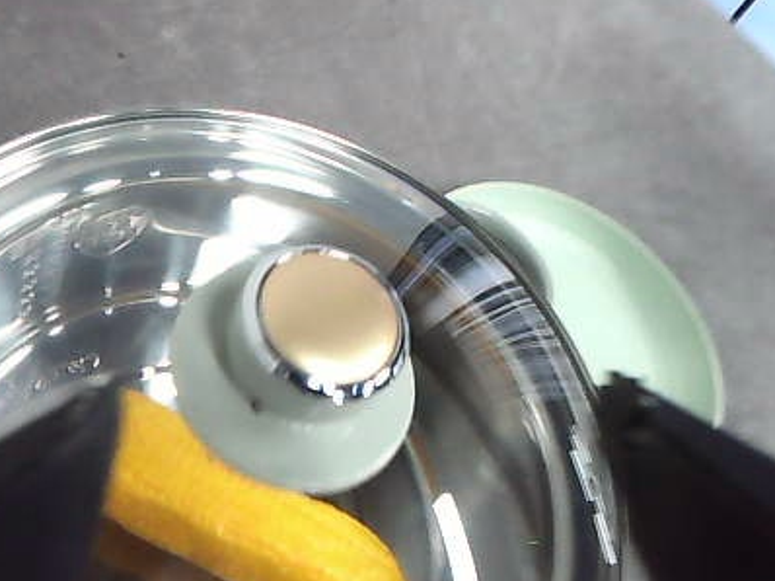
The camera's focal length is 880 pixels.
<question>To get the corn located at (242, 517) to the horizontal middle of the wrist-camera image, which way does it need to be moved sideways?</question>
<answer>right</answer>
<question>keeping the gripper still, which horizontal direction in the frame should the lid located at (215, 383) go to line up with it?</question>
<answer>right</answer>
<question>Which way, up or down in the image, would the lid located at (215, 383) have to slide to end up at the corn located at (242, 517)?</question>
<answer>down</answer>
